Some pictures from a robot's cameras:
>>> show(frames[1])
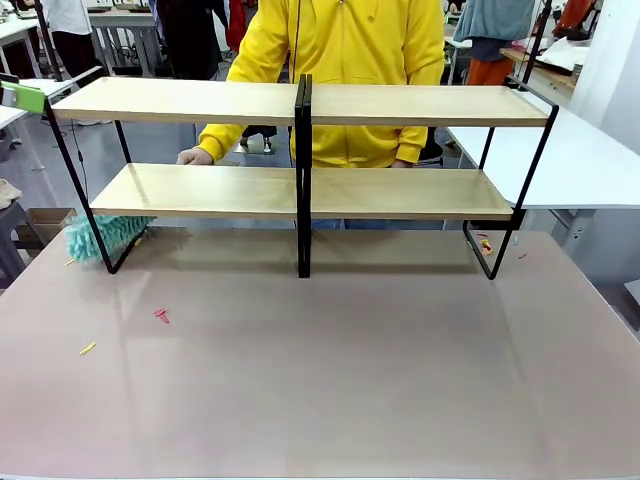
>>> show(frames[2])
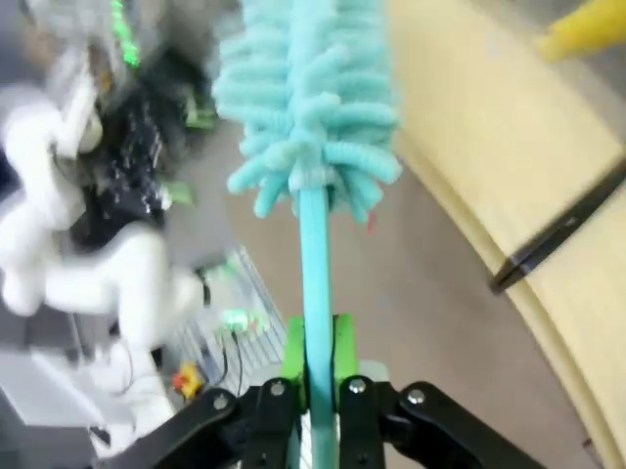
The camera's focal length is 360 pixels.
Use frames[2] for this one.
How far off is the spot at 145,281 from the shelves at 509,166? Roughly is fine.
0.70 metres
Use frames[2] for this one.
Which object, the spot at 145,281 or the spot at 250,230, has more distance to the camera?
The spot at 250,230
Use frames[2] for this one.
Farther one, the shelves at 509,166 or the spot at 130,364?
The spot at 130,364
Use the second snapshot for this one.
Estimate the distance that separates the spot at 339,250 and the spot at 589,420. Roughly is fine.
0.60 metres
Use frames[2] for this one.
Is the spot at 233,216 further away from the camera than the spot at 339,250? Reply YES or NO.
YES
